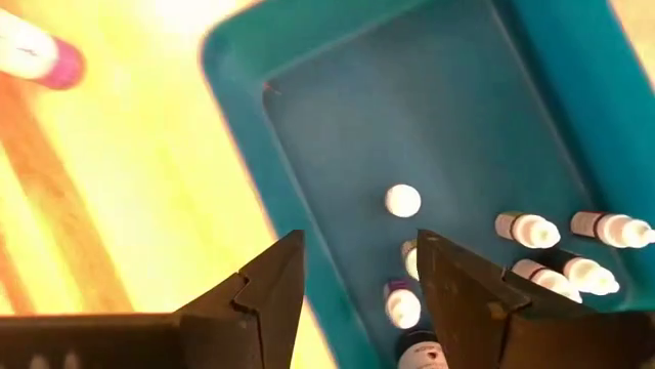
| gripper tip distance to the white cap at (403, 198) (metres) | 0.079 |
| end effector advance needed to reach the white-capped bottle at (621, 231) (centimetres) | 5.6 |
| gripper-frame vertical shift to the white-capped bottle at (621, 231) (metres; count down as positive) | 0.026 |
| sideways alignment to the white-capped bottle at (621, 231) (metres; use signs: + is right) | 0.139 |
